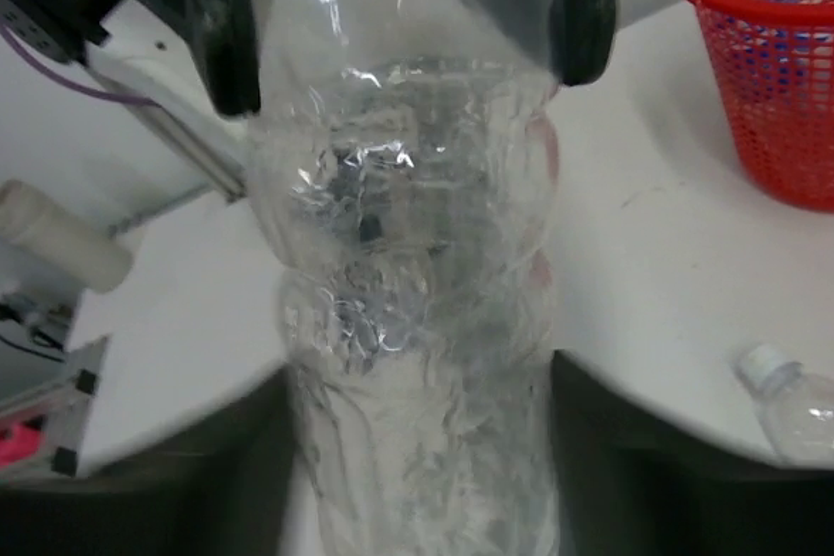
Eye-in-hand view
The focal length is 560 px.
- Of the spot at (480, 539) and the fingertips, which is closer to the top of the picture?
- The fingertips are closer to the top edge than the spot at (480, 539).
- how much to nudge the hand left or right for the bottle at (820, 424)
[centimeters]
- About 26.5 cm right.
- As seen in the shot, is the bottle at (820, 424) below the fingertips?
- Yes.
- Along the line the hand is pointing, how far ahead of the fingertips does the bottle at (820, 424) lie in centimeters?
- About 9.1 cm, forward only.
